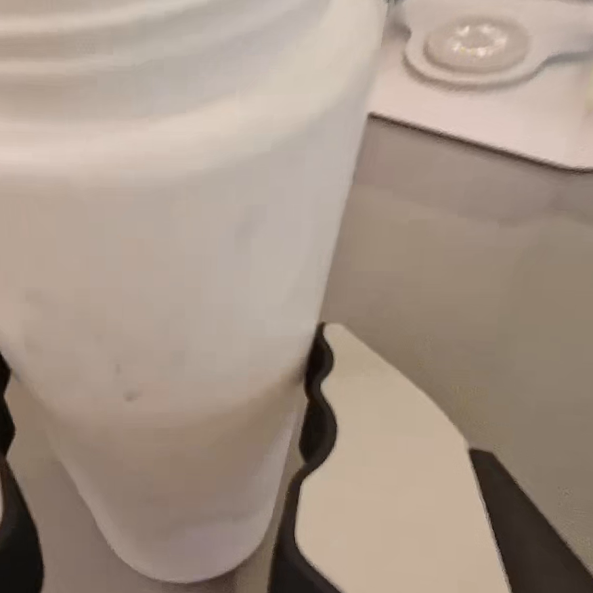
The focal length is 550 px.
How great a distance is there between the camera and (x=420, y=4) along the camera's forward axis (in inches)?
18.43

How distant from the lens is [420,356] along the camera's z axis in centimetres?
27.4

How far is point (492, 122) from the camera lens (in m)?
0.38

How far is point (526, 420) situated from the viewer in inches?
10.06

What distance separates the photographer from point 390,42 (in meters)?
0.45

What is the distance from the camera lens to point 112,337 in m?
0.07

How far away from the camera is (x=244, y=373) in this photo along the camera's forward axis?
9.4 cm

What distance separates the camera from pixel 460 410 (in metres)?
0.26
